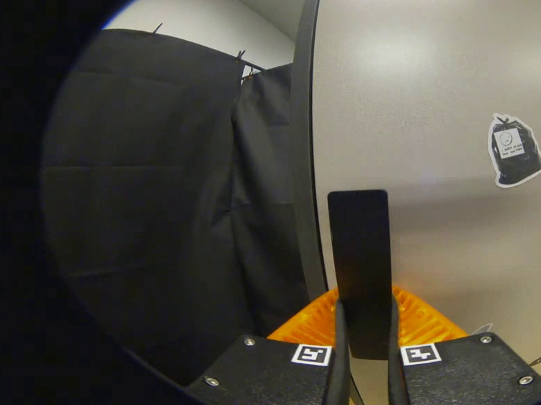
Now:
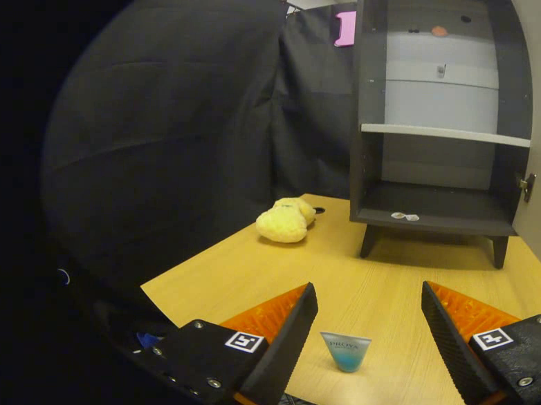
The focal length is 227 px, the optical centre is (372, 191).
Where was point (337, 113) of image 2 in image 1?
[294, 218]
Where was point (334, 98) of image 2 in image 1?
[290, 202]
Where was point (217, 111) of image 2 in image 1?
[186, 215]
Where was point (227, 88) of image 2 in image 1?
[191, 191]
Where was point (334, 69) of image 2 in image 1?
[288, 169]
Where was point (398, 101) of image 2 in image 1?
hidden
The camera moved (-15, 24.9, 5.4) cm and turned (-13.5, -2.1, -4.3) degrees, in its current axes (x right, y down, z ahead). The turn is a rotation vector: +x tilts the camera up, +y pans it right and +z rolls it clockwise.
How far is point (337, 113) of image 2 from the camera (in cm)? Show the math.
In image 1: (294, 218)
Lens distortion: too large to triangulate
Depth ~ 85.8 cm
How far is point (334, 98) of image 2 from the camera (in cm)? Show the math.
In image 1: (290, 202)
Lens distortion: too large to triangulate
Depth ~ 84.6 cm
